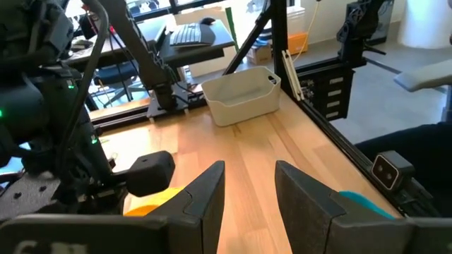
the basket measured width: 189 millimetres
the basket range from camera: 689 millimetres
